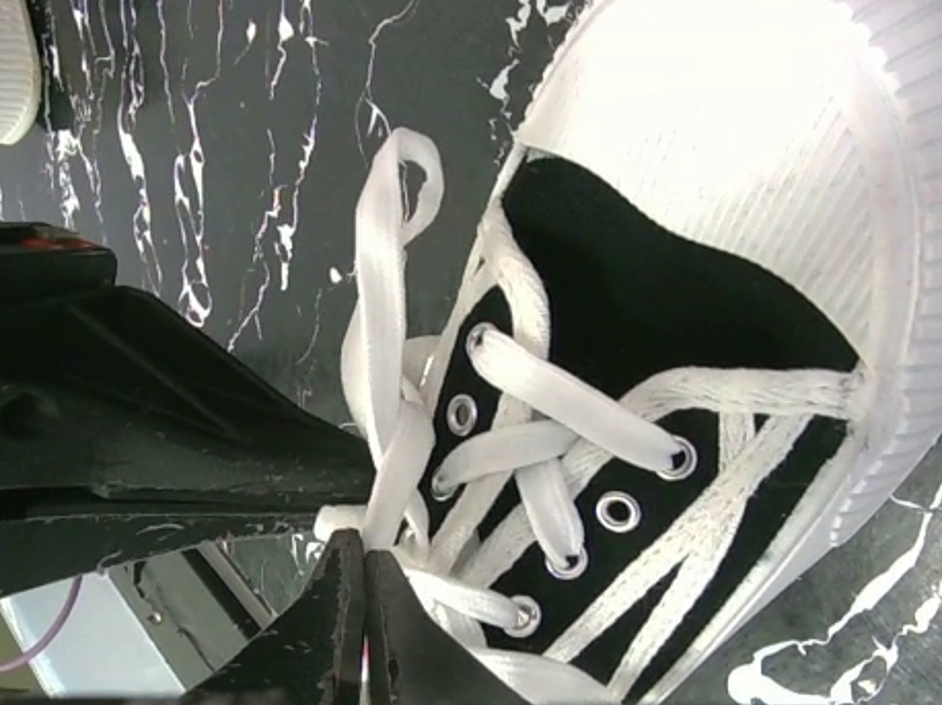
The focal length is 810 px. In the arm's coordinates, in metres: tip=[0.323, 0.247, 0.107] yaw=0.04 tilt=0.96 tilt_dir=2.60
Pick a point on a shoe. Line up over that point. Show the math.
Shoe: at (739, 294)
Going straight down, the gripper lands at: (480, 513)
Gap right in the picture: about 0.034 m
Gap up in the picture: about 0.048 m
Picture right, in the arm's axes = (cos(yaw), sin(yaw)) = (cos(0.04), sin(0.04)) = (0.999, 0.040)
Picture up, in the arm's axes = (-sin(yaw), cos(yaw)) = (-0.040, 0.999)
Move = gap right * picture right + gap up * picture up = 0.034 * (0.999, 0.040) + 0.048 * (-0.040, 0.999) = (0.032, 0.049) m
New position = tip + move = (0.323, 0.247) + (0.032, 0.049) = (0.355, 0.296) m
Distance to move = sqrt(0.032^2 + 0.049^2) = 0.059 m
Lined up before moving (within 0.02 m)? 0.059 >= 0.02, so no
